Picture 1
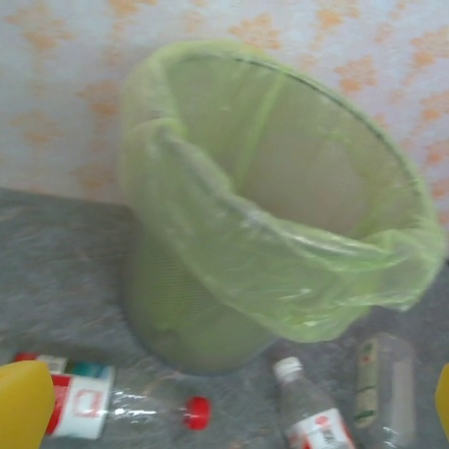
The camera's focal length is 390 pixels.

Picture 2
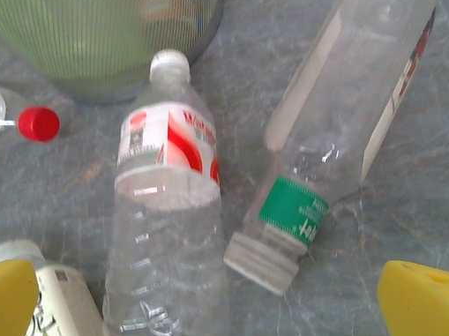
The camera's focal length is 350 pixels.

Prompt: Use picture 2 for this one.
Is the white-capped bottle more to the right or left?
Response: right

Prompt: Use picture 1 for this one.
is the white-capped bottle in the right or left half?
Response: right

